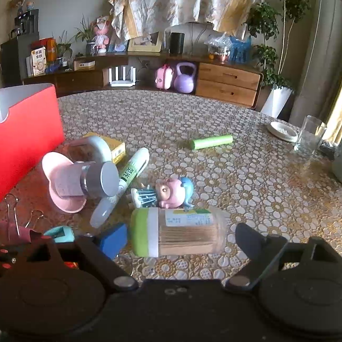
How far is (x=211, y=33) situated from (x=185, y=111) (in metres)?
1.543

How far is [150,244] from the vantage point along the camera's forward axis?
14.8 centimetres

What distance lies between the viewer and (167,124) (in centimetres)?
39.0

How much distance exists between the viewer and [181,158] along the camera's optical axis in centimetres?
30.0

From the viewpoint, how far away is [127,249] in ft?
0.585

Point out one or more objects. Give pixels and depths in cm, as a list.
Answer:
- cylindrical toothpick jar [179, 231]: 15.2 cm

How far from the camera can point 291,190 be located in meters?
0.259

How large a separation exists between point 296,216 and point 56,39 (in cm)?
265.9

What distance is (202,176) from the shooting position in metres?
0.271

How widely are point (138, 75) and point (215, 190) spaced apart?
1892mm

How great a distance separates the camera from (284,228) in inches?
8.04

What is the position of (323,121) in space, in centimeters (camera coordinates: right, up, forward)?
(122.1, 42.2, 118.6)

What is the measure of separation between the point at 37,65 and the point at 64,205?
7.707ft

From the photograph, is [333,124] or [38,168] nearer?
[38,168]

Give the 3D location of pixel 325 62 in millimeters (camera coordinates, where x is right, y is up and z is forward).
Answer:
(1197, 883, 999)

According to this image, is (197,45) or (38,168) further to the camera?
(197,45)

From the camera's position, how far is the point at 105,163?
0.189 meters

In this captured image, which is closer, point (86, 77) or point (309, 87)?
point (309, 87)
